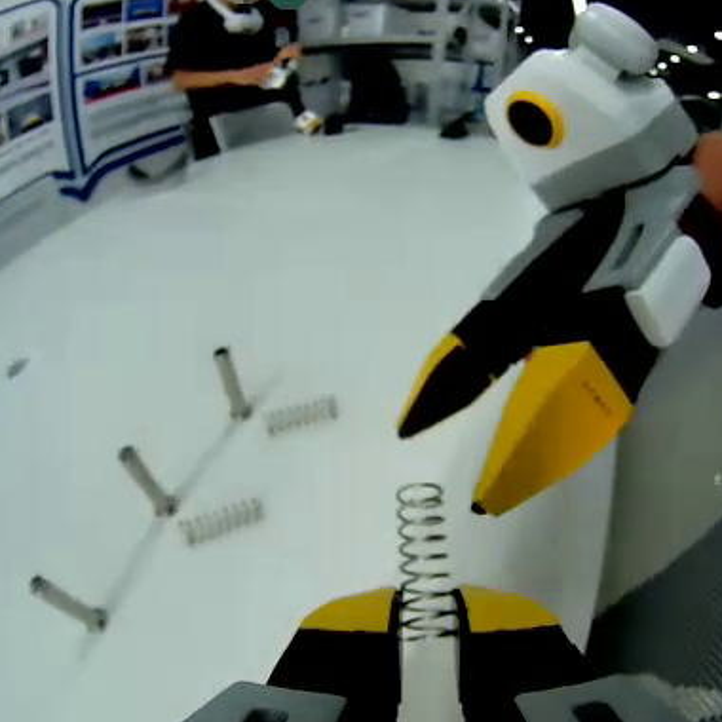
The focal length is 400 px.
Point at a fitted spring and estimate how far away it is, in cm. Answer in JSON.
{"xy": [323, 409], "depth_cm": 27.3}
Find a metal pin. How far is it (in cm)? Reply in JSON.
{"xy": [164, 504], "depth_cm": 20.6}
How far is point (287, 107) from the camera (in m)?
1.22
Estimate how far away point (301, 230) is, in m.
0.51
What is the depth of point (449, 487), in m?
0.24
